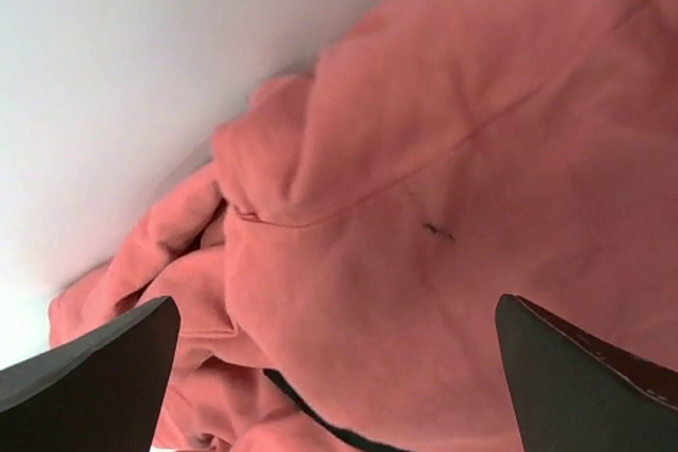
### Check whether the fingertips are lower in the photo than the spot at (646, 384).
no

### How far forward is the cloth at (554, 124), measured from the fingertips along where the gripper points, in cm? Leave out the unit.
4.3

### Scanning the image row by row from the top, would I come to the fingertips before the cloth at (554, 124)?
no

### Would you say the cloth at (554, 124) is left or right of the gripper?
right

